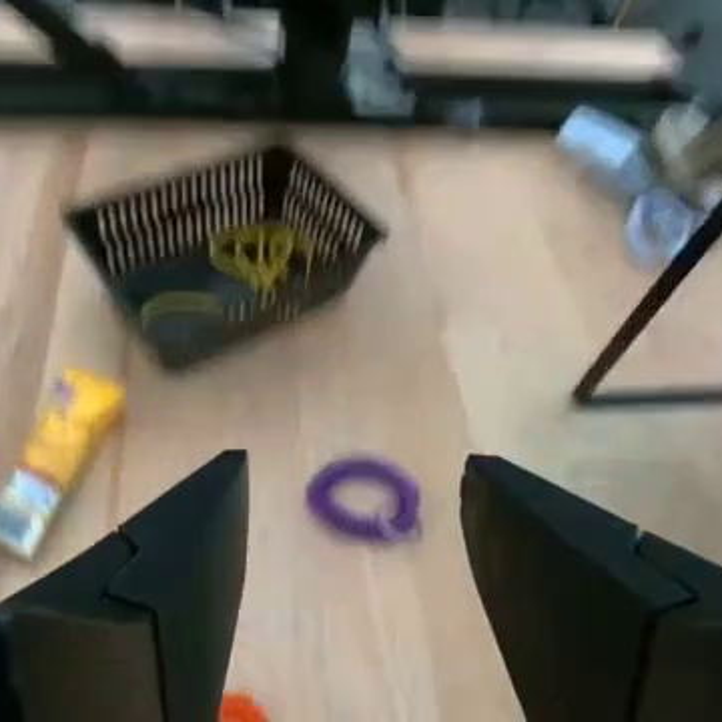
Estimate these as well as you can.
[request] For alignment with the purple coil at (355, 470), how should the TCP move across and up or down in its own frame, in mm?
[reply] 22 millimeters to the right; 110 millimeters down
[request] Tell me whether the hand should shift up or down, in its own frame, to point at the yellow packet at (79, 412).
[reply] down
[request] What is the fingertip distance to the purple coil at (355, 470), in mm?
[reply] ~224 millimeters
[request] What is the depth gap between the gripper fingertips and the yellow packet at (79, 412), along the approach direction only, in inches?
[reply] ~7.4 inches
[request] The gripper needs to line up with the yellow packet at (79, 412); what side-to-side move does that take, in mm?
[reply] 112 millimeters to the left
